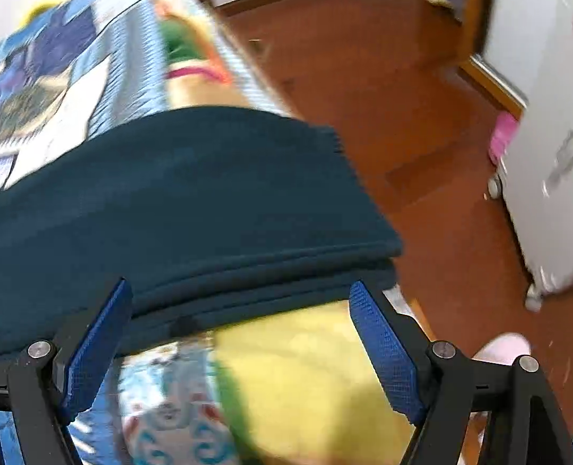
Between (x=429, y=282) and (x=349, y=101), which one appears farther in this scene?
(x=349, y=101)

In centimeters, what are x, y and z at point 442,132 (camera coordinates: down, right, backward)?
(-29.6, 50.0, -91.7)

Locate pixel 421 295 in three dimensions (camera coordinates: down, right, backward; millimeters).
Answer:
(151, 319, -716)

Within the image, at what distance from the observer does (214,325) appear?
14.6 centimetres

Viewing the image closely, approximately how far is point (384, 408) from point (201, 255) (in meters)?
0.121

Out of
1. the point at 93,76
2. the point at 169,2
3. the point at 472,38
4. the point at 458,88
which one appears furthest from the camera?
the point at 458,88

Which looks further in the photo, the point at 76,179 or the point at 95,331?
the point at 76,179

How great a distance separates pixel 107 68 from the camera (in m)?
0.369

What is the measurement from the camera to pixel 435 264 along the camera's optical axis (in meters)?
0.744

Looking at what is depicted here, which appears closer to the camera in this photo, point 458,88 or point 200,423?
point 200,423

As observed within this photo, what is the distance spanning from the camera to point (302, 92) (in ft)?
3.510

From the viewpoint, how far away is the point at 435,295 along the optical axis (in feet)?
2.336

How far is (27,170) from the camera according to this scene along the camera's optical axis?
0.303 m

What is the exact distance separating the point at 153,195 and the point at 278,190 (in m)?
0.082

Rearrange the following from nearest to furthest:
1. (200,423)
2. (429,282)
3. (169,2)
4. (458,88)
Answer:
(200,423) < (169,2) < (429,282) < (458,88)

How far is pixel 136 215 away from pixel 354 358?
0.149 metres

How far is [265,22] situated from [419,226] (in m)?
1.201

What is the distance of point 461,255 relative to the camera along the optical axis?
0.744m

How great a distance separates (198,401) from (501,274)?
83.0 cm

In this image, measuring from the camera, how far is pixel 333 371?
0.437ft

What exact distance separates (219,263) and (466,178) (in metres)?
0.886

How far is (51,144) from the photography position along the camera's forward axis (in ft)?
0.998

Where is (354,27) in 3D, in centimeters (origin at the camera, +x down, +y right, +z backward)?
(-89.7, 33.4, -123.9)
